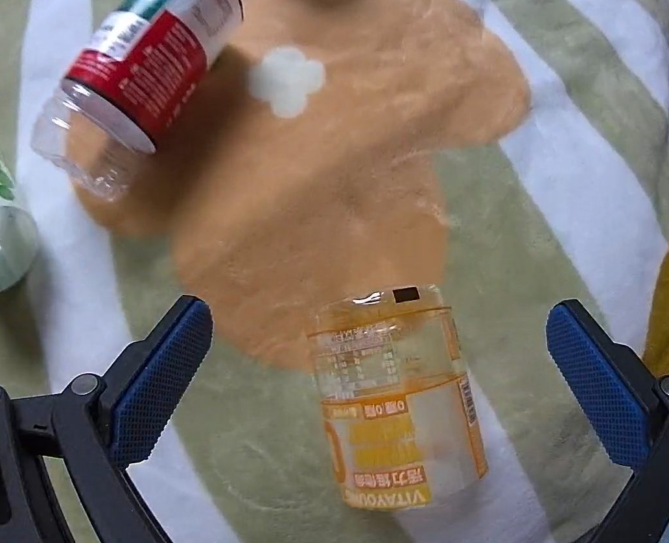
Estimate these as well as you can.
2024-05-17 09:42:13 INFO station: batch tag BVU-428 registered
Operator: How much distance separates the camera from the spot located at x=155, y=64 in cm?
Robot: About 14.3 cm from the camera.
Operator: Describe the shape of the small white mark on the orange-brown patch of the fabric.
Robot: It is shaped like a simple flower with four rounded lobes.
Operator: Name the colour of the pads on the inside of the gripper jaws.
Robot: Dark blue
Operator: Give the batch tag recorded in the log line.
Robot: The batch tag is BVU-428.
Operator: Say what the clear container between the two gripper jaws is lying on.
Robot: It is lying on a patterned blanket.
Operator: Camera-wise, the striped flower blanket located at x=576, y=64 or the spot at x=220, y=475, which is closer?
Robot: The spot at x=220, y=475 is nearer the lens.
